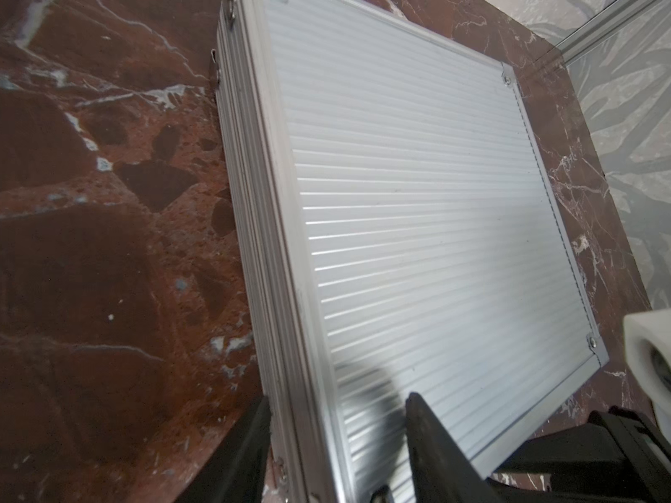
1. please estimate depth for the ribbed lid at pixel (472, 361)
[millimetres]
120 mm
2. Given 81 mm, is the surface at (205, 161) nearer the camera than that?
nope
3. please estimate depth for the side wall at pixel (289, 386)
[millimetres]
95 mm
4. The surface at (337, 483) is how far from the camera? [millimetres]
81 mm
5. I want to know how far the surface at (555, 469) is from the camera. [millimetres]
134 mm
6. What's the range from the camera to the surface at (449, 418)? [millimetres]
108 mm
